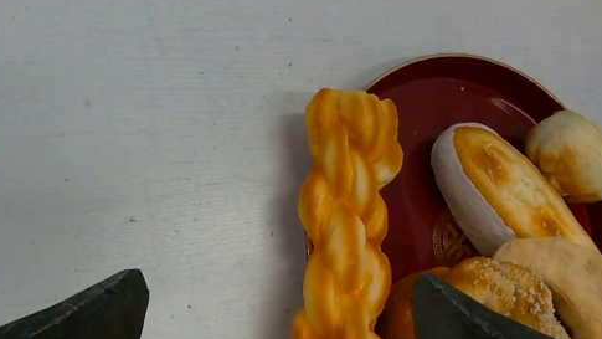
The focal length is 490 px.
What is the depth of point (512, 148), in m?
0.372
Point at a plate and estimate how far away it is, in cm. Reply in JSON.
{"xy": [436, 91], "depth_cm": 40.8}
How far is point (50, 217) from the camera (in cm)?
30.0
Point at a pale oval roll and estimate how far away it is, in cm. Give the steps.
Location: (499, 199)
Edges: (465, 231), (542, 175)
Size in pixels = √((542 - 465)² + (231 - 175)²) = 95 px
Actual size ≈ 7.3 cm
Distance = focal length · actual size / size in pixels = 490 · 7.3 / 95 = 37.7 cm
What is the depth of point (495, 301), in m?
0.300
